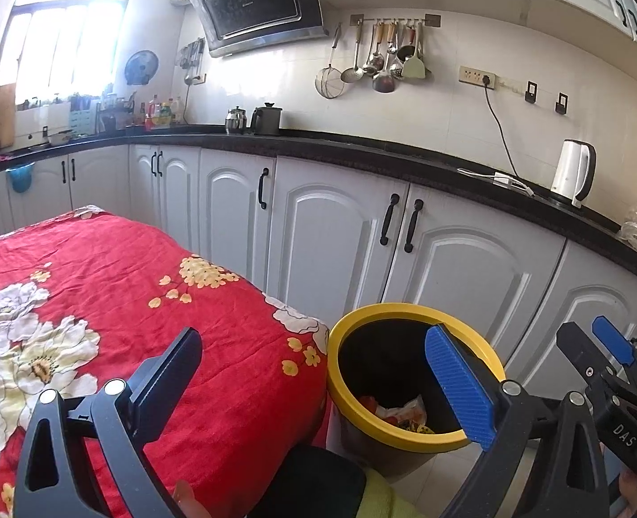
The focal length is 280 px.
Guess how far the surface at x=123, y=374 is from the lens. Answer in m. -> Approx. 0.184 meters.
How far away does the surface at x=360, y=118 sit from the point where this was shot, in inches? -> Approx. 44.6 inches.
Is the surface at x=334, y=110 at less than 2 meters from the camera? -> Yes.
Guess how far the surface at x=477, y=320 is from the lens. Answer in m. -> Approx. 0.581 meters.
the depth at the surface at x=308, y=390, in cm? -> Approx. 25.0 centimeters.
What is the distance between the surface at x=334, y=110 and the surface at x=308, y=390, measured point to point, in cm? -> Approx. 126.2 centimeters.
